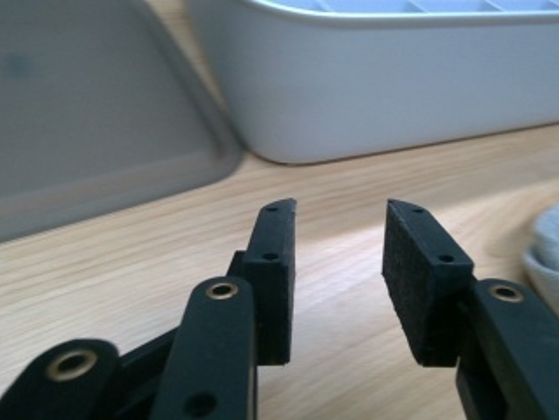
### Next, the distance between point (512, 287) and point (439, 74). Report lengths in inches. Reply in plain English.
The segment joining point (512, 287) and point (439, 74) has a length of 5.4 inches.

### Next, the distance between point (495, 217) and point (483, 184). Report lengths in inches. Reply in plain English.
The segment joining point (495, 217) and point (483, 184) has a length of 1.0 inches.

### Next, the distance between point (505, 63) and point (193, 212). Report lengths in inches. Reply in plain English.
The segment joining point (505, 63) and point (193, 212) has a length of 6.8 inches.

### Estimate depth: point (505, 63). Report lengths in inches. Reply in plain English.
The camera is separated from point (505, 63) by 7.3 inches.

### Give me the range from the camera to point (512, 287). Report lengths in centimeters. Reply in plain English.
Point (512, 287) has a depth from the camera of 6.8 centimeters.

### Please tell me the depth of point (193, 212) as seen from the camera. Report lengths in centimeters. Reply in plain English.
The depth of point (193, 212) is 16.9 centimeters.

